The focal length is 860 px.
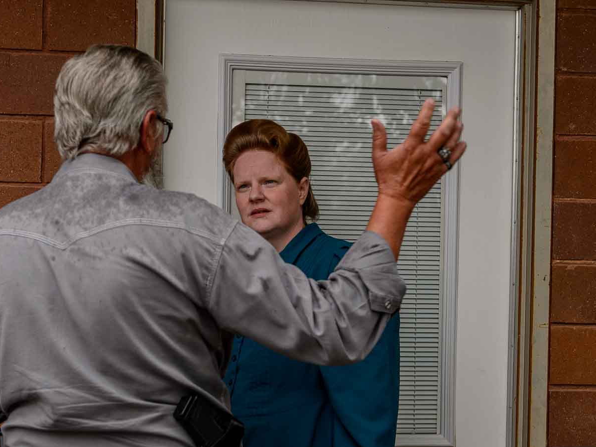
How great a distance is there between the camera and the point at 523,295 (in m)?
2.68

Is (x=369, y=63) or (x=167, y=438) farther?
(x=369, y=63)

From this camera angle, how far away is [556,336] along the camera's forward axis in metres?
2.68

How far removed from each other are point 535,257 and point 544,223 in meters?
0.11

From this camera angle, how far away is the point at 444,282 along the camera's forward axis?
2724 mm

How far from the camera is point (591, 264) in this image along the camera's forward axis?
2699 millimetres

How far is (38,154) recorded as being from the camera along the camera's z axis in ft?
8.16

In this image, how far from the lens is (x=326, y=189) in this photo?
2.67 meters

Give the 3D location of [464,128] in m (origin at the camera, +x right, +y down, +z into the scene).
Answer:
(0.52, -0.30, 2.75)

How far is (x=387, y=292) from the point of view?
4.65ft

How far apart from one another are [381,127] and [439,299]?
141 cm

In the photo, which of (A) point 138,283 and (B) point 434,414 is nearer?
(A) point 138,283

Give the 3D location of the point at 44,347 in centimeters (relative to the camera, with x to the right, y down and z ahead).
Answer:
(-42, 20, 139)

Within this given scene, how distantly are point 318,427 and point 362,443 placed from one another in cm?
14

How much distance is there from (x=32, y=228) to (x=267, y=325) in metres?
0.42

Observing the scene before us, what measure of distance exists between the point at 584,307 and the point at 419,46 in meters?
0.96

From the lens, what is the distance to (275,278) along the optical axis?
139 centimetres

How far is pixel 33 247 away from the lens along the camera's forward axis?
138cm

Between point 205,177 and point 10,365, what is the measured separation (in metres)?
1.28

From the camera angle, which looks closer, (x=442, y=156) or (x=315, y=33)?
(x=442, y=156)

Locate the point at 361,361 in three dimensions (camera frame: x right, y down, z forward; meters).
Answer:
(0.15, 0.32, 1.98)
